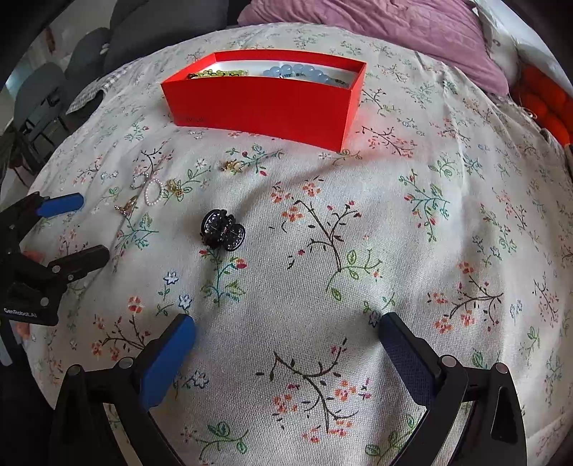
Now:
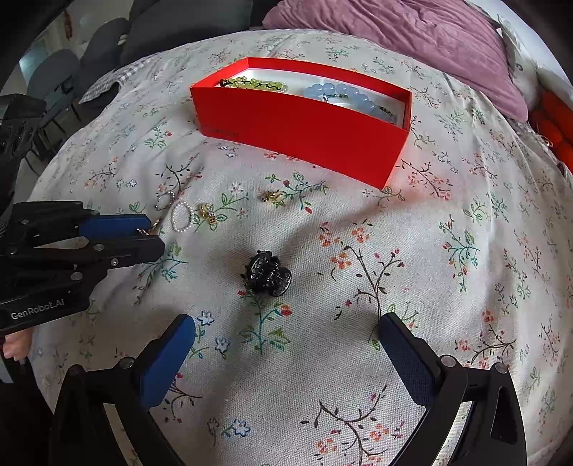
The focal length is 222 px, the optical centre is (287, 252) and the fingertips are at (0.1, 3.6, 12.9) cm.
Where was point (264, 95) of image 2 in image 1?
[225, 81]
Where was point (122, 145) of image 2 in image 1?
[106, 143]
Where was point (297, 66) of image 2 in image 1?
[257, 54]
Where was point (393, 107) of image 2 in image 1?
[347, 78]
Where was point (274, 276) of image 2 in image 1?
[228, 231]
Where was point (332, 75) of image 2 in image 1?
[290, 57]
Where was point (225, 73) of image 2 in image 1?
[193, 68]
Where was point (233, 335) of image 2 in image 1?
[195, 291]
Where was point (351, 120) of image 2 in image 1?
[302, 91]
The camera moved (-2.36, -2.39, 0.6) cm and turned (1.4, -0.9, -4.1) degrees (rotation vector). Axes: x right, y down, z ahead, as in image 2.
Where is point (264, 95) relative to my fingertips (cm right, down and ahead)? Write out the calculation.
Match in image 1: (225, 81)
Lens distortion: too large to triangulate
Depth: about 12.7 cm
Right of the camera: about -1.6 cm
Down from the camera: about -11.0 cm
From the fingertips = (right, down, depth) - fingertips = (-1.6, -11.0, 12.7) - (0.1, 3.6, 12.9) = (-1.7, -14.6, -0.2) cm
Would the fingertips close on that exact spot? no
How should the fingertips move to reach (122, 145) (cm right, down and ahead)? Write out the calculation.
Match in image 1: (106, 143)
Lens distortion: too large to triangulate
Depth: about 18.5 cm
Right of the camera: about -19.5 cm
Down from the camera: about -12.7 cm
From the fingertips = (right, down, depth) - fingertips = (-19.5, -12.7, 18.5) - (0.1, 3.6, 12.9) = (-19.6, -16.3, 5.6) cm
Would the fingertips close on that exact spot? no
